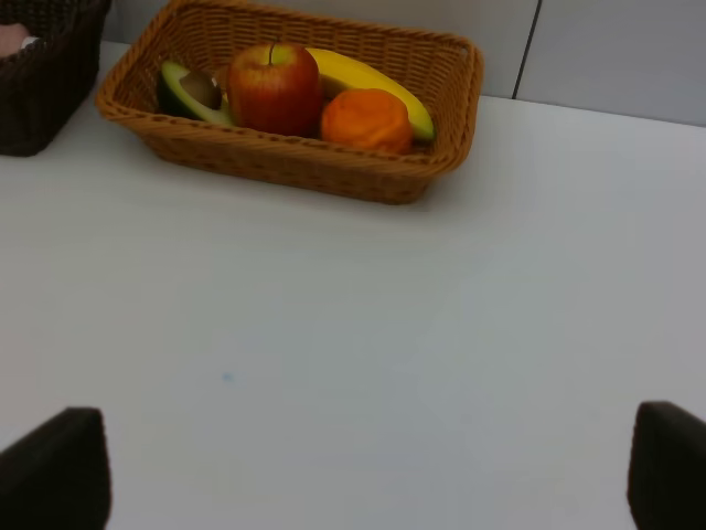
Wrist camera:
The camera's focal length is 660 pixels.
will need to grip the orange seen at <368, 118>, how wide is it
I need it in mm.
My estimate is 70 millimetres.

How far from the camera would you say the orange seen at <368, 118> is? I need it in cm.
Close to 52.5 centimetres.

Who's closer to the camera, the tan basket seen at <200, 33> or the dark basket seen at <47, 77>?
The dark basket is closest.

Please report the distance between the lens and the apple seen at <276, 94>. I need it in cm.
It's about 52.6 centimetres away.

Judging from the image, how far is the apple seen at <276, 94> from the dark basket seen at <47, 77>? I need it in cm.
Looks like 18.4 centimetres.

